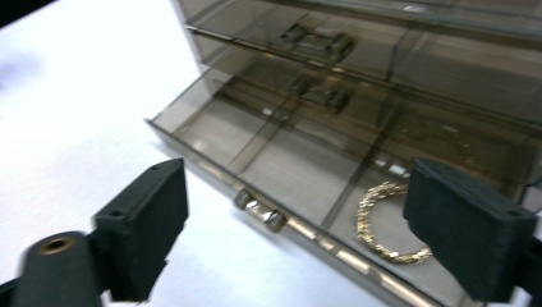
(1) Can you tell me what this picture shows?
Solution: Black gripper fingers reach toward a transparent box of drawers on a white surface, with a gold bracelet lying in the open bottom drawer.
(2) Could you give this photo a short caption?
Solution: Gripper at a see-through drawer box
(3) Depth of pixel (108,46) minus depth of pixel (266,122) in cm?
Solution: 13.5 cm.
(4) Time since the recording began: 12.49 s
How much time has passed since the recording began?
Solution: 12.49 seconds have passed since the recording began.
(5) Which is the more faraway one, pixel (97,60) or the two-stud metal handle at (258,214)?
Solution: Pixel (97,60).
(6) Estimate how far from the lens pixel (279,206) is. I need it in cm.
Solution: 14.6 cm.
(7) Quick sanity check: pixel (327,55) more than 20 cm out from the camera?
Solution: No.
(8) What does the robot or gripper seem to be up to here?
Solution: It seems to be working with an open clear drawer, perhaps to put away or take out a piece of jewellery.
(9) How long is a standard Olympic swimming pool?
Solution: A standard Olympic swimming pool is 50 metres long.
